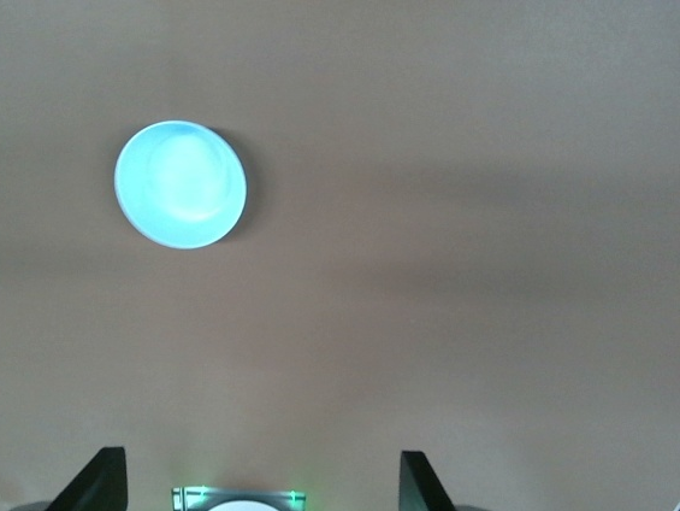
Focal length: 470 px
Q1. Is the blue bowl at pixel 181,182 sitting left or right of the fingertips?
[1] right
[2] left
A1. 2

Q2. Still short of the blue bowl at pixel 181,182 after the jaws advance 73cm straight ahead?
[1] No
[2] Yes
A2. 1

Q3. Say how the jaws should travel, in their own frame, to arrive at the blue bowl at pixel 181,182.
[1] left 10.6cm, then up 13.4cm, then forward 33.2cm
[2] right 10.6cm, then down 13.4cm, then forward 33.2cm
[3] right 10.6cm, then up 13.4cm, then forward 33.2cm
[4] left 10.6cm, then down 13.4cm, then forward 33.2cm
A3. 1

